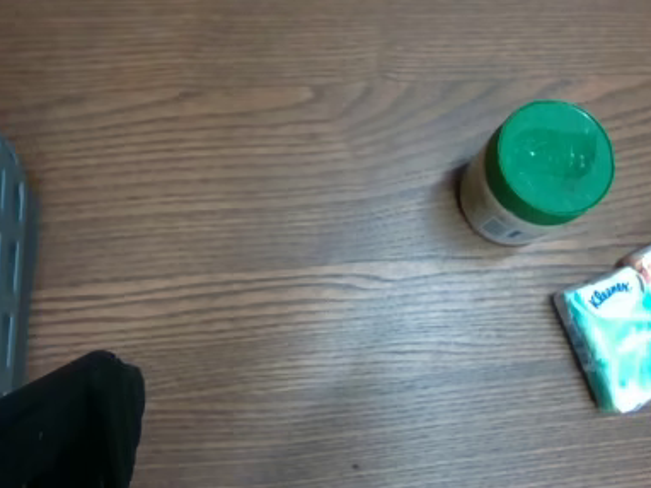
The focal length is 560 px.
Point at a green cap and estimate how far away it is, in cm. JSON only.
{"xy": [551, 147], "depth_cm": 29.3}
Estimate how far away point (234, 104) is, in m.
0.366
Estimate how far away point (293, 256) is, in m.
0.343
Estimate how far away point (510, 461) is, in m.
0.325
